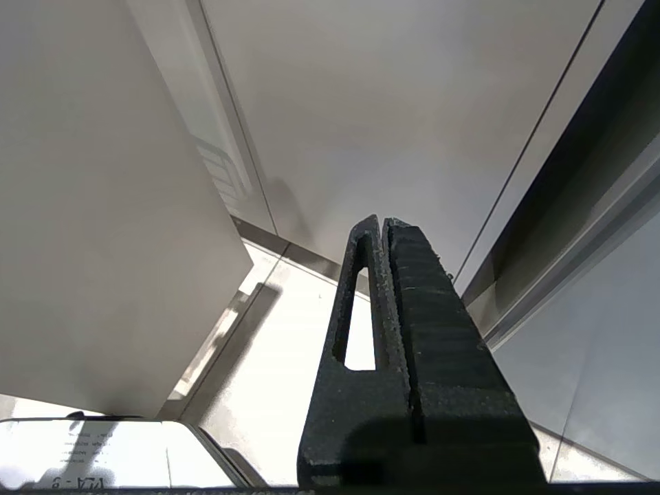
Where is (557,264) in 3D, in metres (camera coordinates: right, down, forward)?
(0.193, 0.014, 0.364)

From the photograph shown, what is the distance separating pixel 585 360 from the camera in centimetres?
41.5

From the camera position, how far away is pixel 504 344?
0.488 meters

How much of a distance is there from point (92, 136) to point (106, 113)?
0.022 m

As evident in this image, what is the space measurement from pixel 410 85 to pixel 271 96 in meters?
0.167

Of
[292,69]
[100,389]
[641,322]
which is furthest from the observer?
[100,389]

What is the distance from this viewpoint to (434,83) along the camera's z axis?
13.67 inches

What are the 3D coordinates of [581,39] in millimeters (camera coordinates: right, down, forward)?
(157, -130, 266)

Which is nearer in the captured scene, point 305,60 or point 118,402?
point 305,60

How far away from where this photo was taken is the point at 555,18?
26.3cm

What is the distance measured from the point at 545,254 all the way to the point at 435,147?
14.3cm

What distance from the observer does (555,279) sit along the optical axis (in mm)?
363

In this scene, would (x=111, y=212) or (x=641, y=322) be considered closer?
(x=641, y=322)

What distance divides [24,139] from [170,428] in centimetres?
37.7

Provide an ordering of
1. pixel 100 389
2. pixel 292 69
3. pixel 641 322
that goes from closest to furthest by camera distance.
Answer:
1. pixel 641 322
2. pixel 292 69
3. pixel 100 389

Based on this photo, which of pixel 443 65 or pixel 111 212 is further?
pixel 111 212

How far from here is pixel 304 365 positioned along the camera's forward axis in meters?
0.803

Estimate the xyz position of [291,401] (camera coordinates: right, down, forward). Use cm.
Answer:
(-6.7, 27.3, 78.0)

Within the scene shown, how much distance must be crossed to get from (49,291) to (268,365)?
0.465m

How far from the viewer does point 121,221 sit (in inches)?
17.71

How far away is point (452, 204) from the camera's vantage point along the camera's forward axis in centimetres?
46.6

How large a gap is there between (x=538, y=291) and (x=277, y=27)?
33.0 centimetres

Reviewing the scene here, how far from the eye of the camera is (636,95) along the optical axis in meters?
0.290
